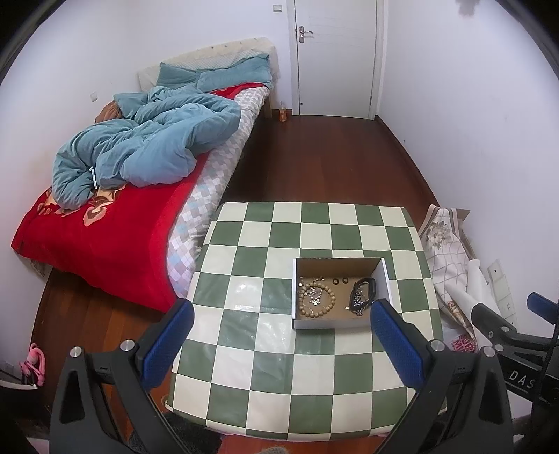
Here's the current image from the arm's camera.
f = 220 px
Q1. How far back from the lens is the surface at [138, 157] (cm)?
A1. By my estimate, the surface at [138, 157] is 54.9 cm from the camera.

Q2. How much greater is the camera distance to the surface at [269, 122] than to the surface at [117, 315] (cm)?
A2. The range offset of the surface at [269, 122] beyond the surface at [117, 315] is 121.2 cm.

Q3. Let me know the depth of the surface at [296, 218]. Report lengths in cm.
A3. From the viewpoint of this photo, the surface at [296, 218] is 56.2 cm away.

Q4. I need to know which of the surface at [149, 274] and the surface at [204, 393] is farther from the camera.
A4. Of the surface at [149, 274] and the surface at [204, 393], the camera is farther from the surface at [149, 274].

